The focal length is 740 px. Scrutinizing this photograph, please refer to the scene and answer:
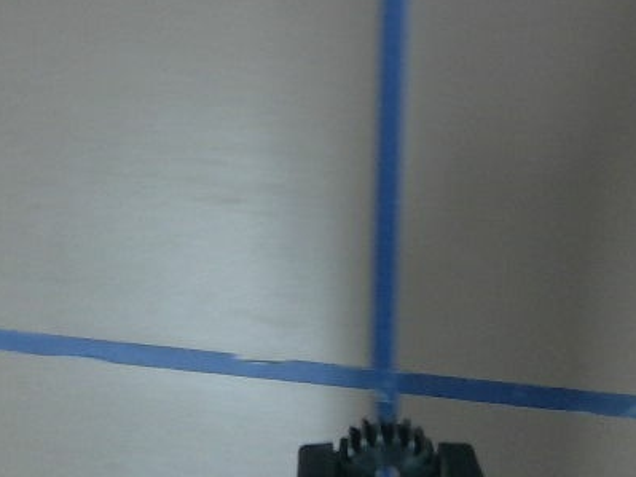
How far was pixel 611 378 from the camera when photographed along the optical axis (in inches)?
11.90

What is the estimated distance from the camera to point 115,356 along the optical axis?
12.86 inches

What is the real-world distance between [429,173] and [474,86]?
0.123 ft

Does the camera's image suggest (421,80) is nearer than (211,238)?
Yes

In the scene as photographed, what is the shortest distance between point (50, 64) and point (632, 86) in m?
0.23

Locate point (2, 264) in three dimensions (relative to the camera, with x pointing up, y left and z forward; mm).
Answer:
(-11, 137, 323)

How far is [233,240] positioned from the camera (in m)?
0.31

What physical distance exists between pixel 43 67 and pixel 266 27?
0.308 ft

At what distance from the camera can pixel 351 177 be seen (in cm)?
29.7

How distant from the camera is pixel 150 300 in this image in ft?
1.05

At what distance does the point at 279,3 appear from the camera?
28.6 centimetres

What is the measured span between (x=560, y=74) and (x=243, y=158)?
12.8 cm

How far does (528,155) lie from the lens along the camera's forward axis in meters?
0.29

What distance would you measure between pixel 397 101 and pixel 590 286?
0.11 metres

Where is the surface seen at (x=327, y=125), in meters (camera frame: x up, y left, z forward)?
(0.045, -0.004, 0.294)

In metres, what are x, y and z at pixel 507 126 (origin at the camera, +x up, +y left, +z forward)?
(0.043, -0.074, 0.286)

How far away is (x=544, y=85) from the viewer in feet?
0.92

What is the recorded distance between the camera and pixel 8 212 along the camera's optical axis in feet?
1.04

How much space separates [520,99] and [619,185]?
0.05m

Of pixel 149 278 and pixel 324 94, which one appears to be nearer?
pixel 324 94
